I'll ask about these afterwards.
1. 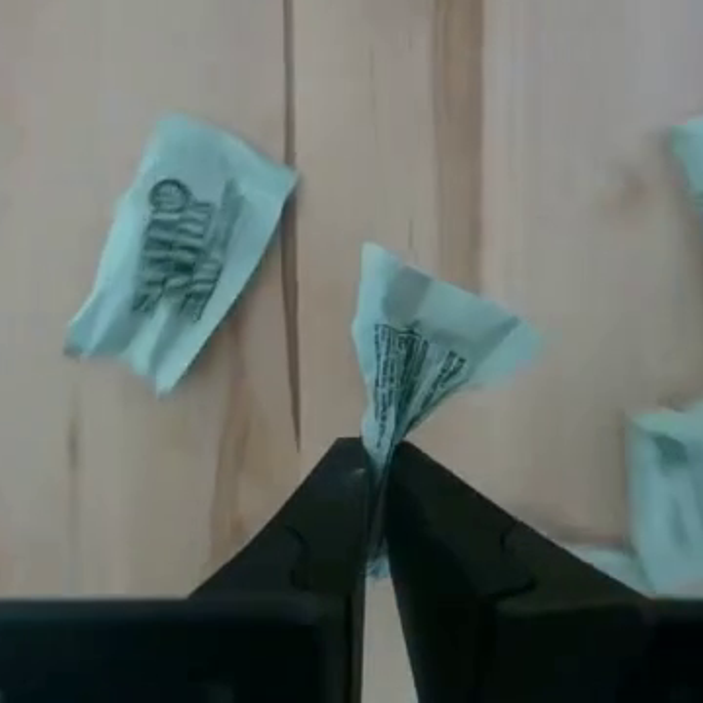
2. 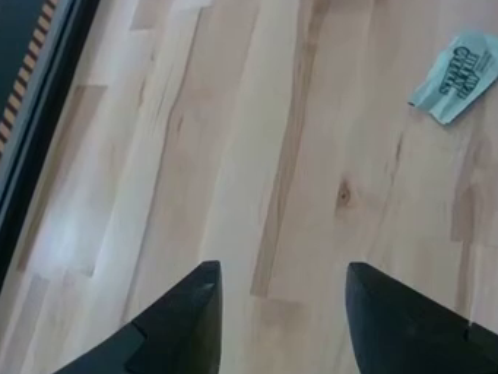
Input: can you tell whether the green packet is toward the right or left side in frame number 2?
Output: right
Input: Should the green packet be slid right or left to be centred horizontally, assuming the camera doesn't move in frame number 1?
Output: right
